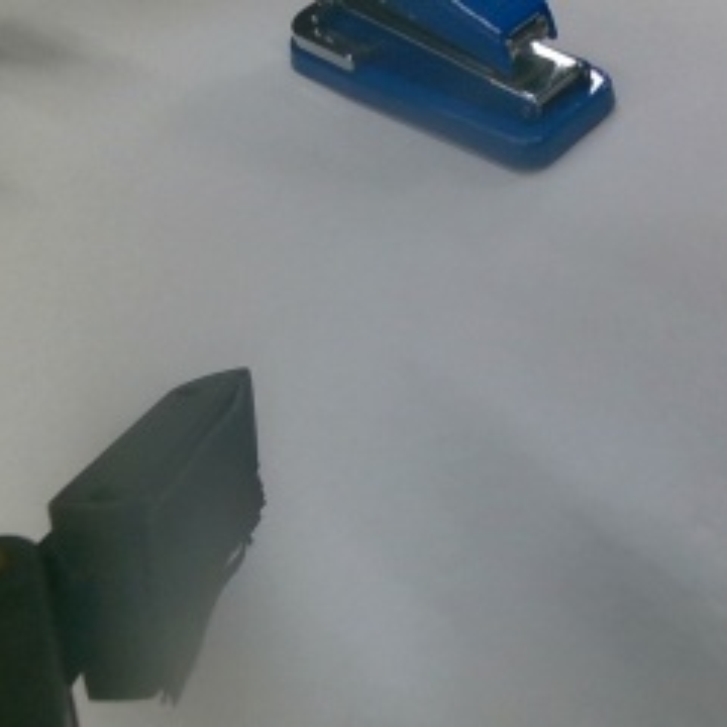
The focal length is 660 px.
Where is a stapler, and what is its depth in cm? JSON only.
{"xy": [449, 62], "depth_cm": 22.1}
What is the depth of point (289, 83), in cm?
26.5
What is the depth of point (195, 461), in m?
0.07
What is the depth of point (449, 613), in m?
0.14
